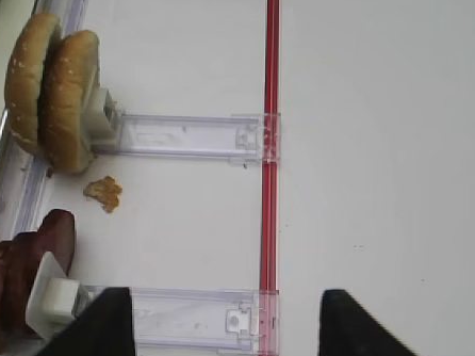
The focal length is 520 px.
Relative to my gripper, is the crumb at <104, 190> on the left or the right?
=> left
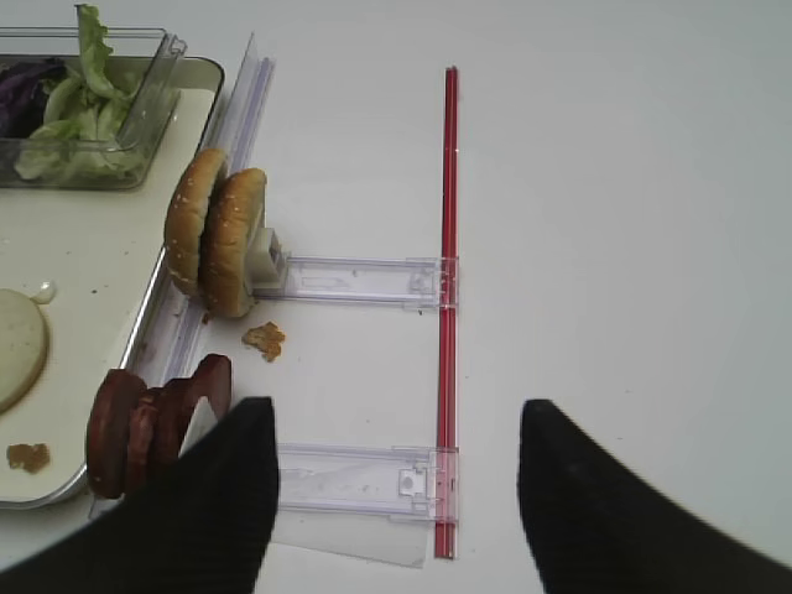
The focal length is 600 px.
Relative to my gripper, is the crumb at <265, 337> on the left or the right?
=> left
